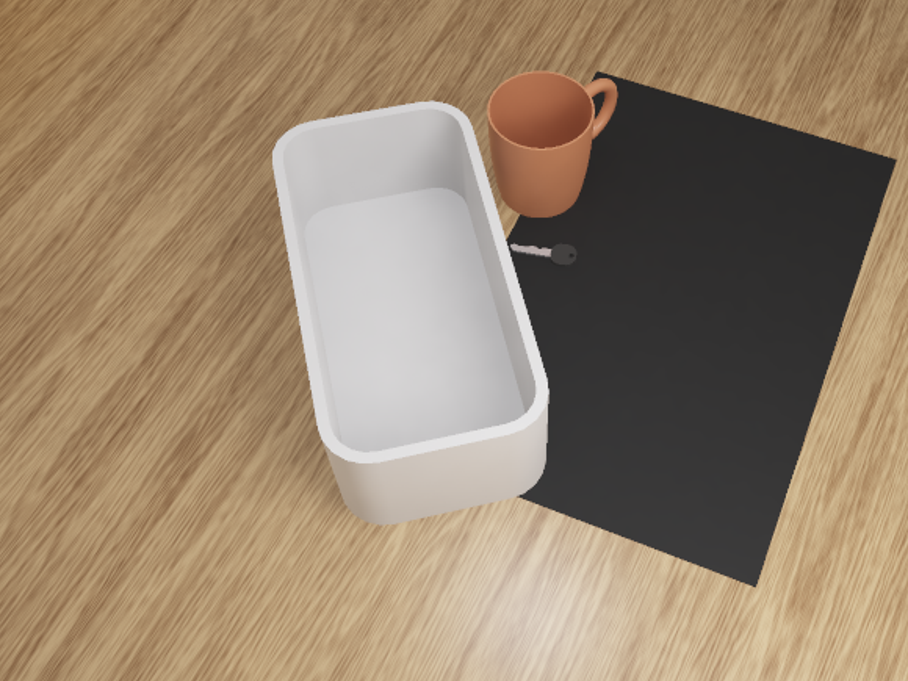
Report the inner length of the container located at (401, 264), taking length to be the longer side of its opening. 0.272 m
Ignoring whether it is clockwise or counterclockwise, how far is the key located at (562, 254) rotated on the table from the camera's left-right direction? 14°
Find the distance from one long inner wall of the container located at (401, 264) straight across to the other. 0.131 m
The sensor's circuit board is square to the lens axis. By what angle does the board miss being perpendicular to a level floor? 57°
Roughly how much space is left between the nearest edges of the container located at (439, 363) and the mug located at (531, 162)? 0.016 m
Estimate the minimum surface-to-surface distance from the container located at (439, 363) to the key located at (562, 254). 0.017 m
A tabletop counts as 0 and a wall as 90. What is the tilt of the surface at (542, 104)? 88°
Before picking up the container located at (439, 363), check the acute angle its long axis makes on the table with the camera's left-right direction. 78°
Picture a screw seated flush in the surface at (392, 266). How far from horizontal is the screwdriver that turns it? 90°
